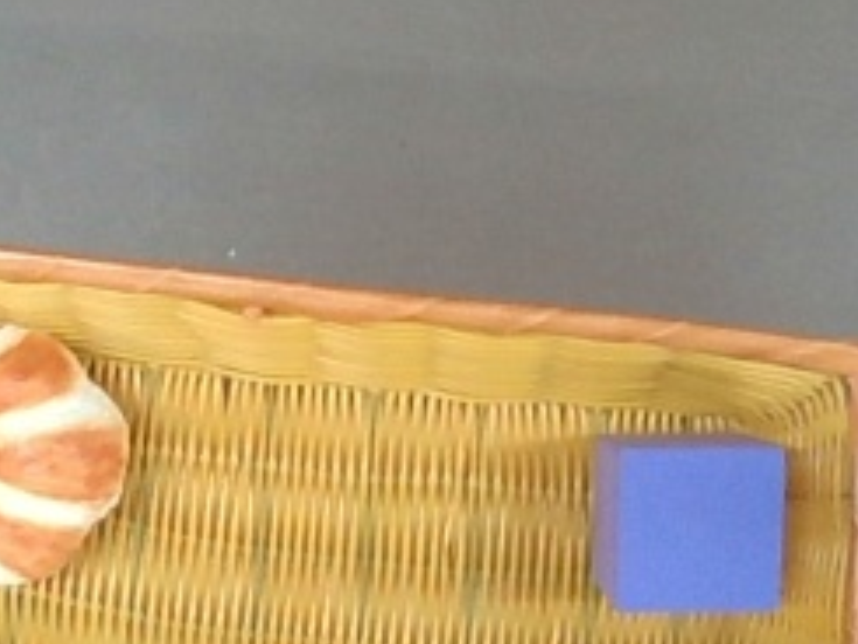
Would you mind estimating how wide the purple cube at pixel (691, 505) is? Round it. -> 7 cm
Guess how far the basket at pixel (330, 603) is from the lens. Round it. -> 55 cm
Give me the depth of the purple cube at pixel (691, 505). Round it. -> 49 cm
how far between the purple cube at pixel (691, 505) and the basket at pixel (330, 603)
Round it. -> 15 cm
